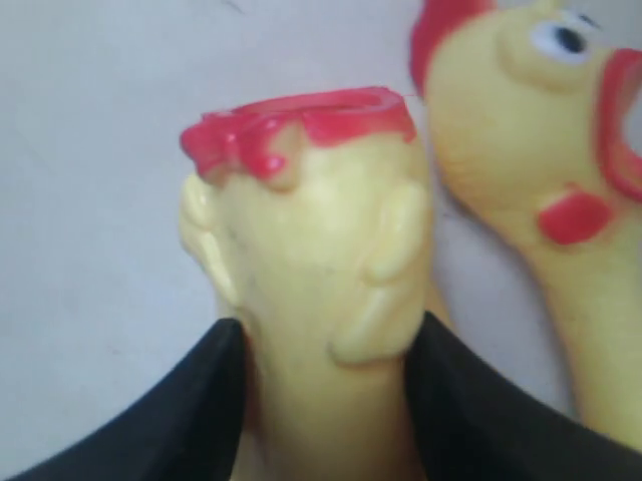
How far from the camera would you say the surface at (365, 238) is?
Roughly 9.1 cm.

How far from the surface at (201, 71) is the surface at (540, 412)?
Just about 13.5 cm.

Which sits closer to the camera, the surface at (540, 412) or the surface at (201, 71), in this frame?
It looks like the surface at (540, 412) is nearer.

